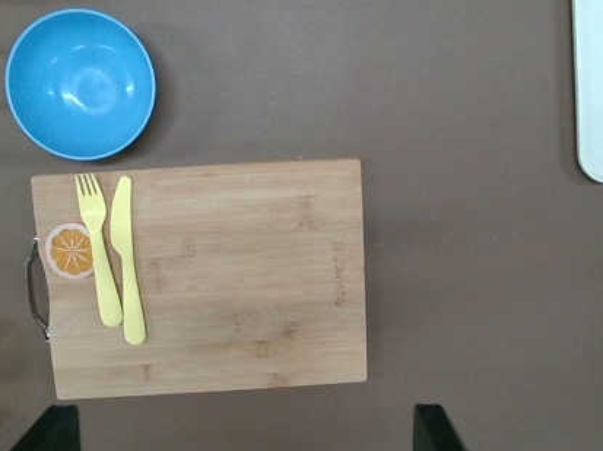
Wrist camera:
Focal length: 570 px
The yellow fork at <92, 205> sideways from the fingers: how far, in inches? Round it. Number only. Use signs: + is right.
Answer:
-7
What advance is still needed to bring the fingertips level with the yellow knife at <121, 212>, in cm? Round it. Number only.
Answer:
40
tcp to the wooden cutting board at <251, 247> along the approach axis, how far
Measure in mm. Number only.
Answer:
410
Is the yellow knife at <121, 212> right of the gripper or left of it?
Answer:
left
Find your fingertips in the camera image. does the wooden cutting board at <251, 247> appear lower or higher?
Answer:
Higher
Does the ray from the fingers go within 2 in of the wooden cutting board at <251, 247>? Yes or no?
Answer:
Yes
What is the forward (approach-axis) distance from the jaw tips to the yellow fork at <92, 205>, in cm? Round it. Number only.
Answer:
40
